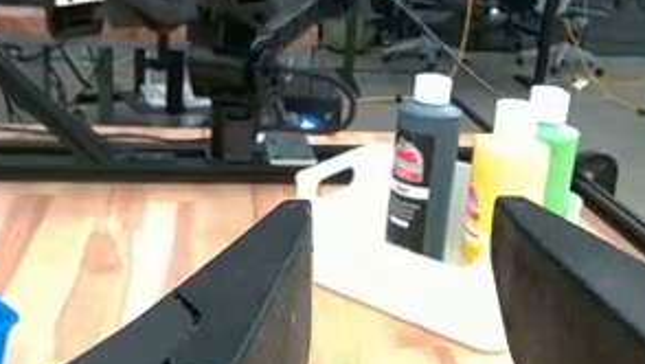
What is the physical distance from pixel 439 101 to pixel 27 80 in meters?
0.407

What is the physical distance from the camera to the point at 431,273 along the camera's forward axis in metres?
0.492

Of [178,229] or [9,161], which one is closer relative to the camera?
[178,229]

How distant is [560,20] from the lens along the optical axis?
4.801 meters

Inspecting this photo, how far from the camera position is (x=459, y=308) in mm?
489

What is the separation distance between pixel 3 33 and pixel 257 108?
3.603ft

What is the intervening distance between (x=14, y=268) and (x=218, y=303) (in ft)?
1.771

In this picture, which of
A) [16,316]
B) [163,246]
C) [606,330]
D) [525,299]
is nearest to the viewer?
[606,330]

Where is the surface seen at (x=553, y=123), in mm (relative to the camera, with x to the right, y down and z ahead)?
(165, -42, 502)

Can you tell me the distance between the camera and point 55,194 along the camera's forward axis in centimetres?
69.8

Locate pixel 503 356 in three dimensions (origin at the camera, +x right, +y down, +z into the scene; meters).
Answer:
(0.122, 0.117, 0.489)

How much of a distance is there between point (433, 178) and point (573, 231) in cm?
45.5

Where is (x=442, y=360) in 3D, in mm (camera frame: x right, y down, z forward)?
(80, 117, 483)

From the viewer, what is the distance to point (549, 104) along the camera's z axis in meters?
0.504

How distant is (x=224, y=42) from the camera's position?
69.0 centimetres

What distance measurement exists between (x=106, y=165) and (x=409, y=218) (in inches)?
13.25

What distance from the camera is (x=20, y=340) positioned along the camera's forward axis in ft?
1.558

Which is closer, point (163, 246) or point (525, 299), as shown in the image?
point (525, 299)

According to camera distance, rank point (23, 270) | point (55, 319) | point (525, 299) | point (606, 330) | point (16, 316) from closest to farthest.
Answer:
point (606, 330), point (525, 299), point (16, 316), point (55, 319), point (23, 270)

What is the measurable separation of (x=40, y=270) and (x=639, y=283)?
21.49 inches

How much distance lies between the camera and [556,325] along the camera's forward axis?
89mm

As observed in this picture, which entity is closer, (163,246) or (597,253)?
(597,253)

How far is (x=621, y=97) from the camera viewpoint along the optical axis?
483.3cm
